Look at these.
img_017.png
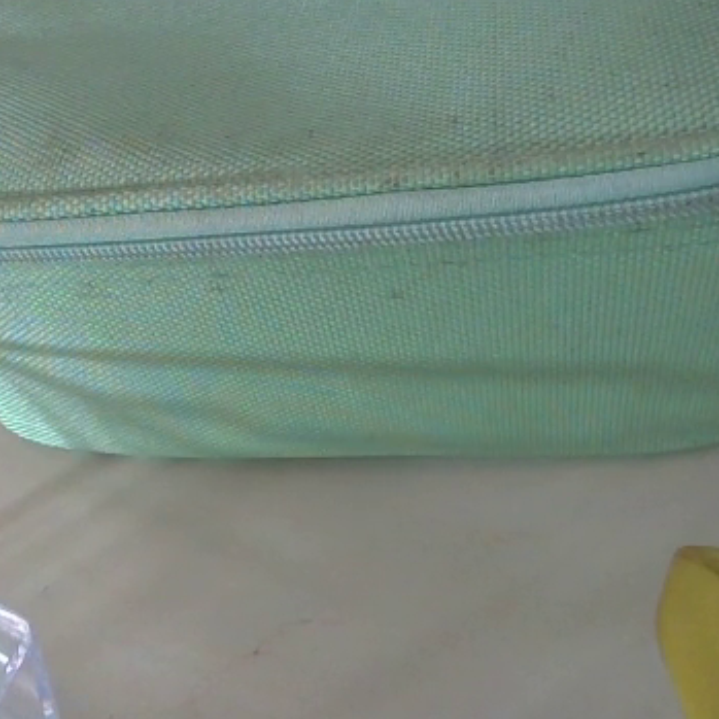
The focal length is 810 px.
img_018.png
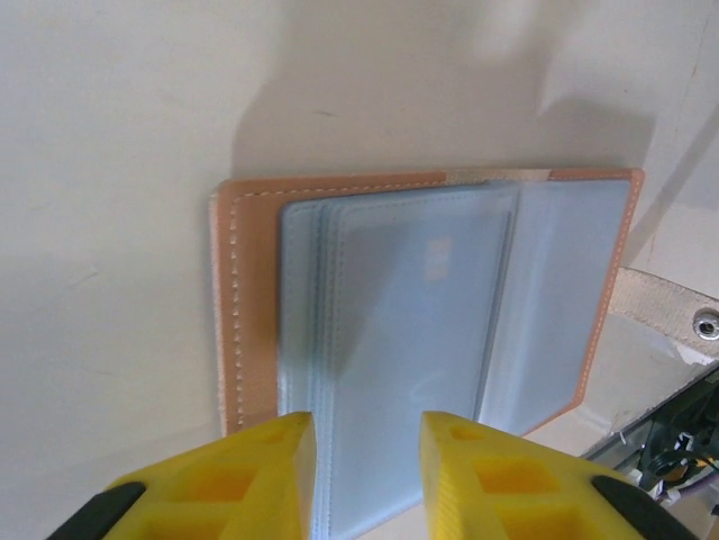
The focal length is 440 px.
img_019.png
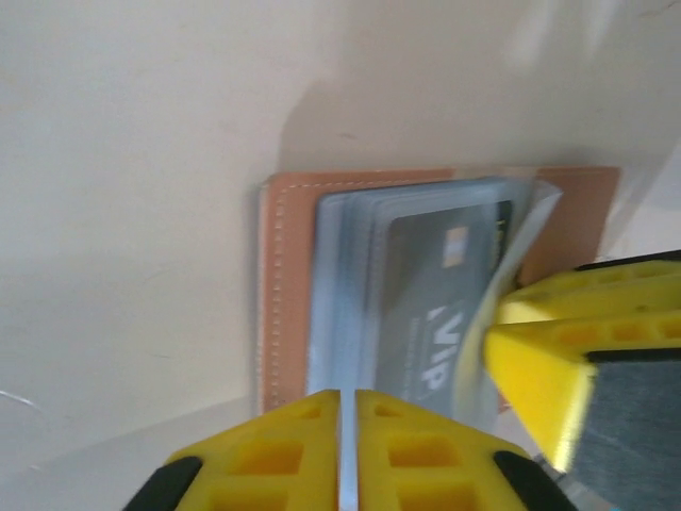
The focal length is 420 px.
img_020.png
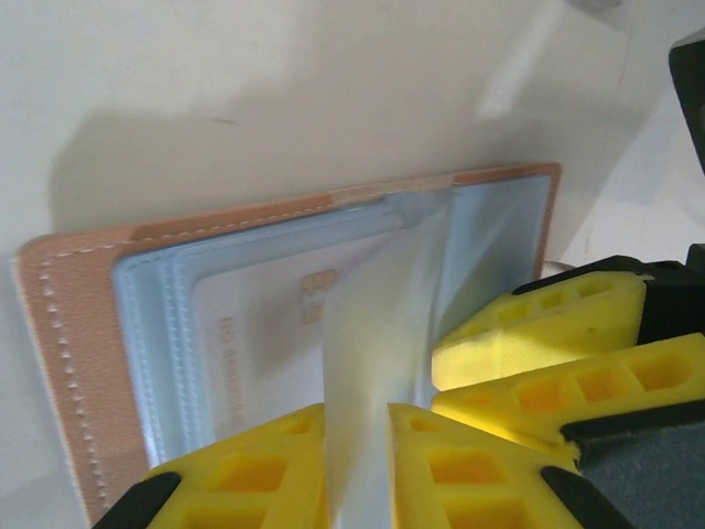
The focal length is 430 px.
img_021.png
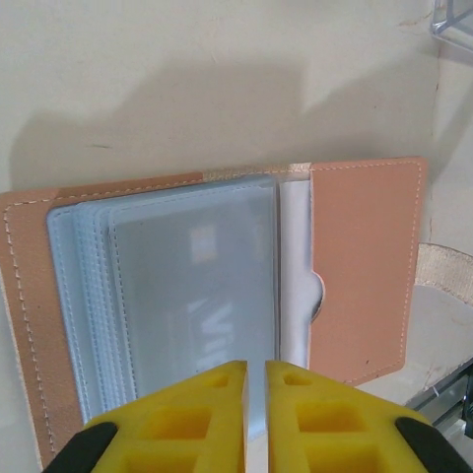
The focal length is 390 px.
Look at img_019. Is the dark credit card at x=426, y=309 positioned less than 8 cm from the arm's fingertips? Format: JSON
{"value": true}
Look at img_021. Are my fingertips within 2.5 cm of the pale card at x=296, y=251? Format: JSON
{"value": false}
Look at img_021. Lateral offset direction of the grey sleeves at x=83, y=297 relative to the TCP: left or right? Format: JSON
{"value": "left"}
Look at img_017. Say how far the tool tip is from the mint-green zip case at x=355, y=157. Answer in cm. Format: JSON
{"value_cm": 8.1}
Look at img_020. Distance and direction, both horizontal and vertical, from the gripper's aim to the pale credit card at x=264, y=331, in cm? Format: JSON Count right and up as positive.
{"right_cm": -2.0, "up_cm": 1.9}
